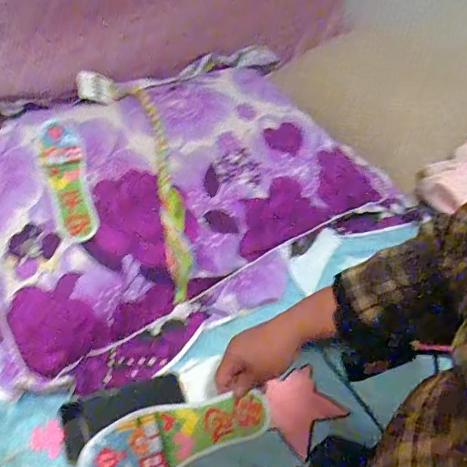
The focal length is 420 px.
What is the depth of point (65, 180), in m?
0.624
